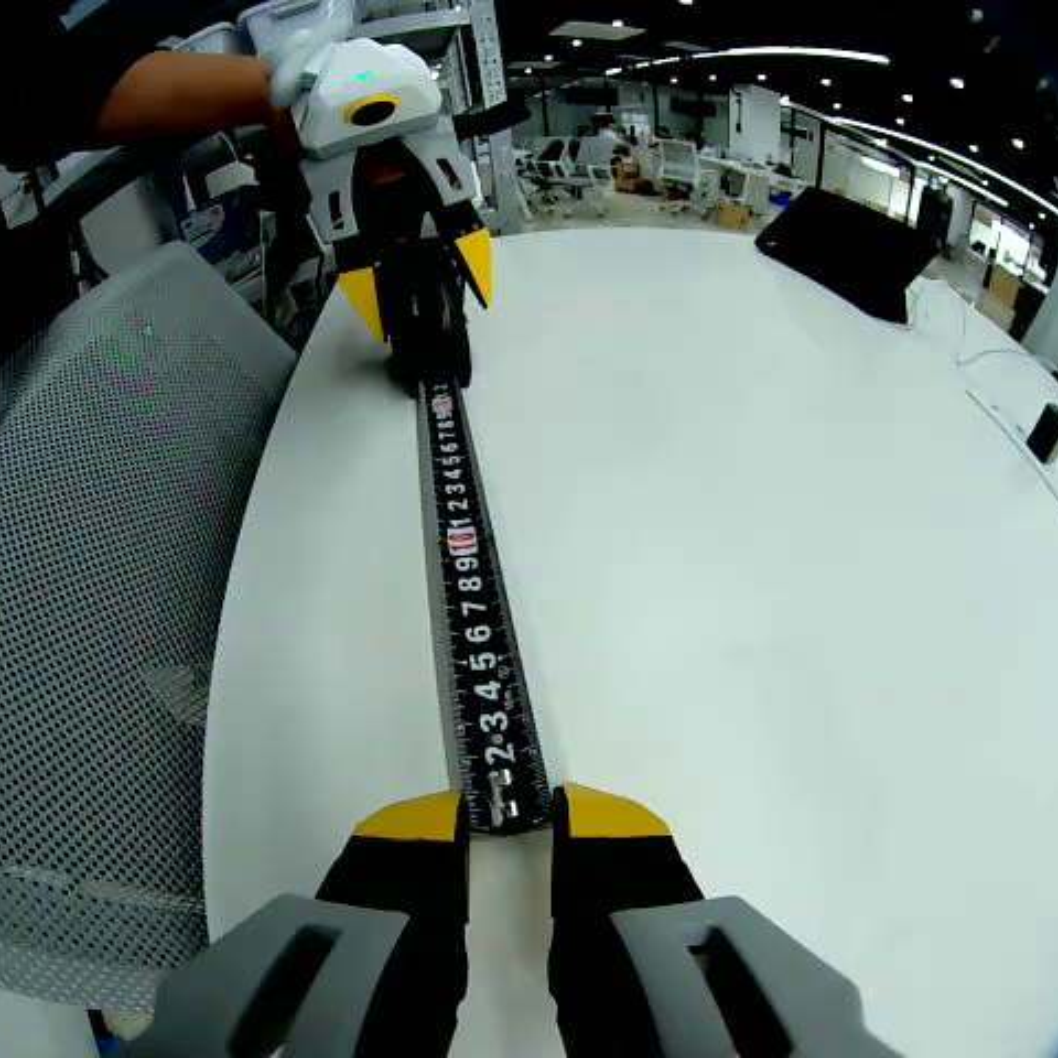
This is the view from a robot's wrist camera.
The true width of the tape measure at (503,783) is 2.5 cm.
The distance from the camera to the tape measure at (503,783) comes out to 11.7 cm.
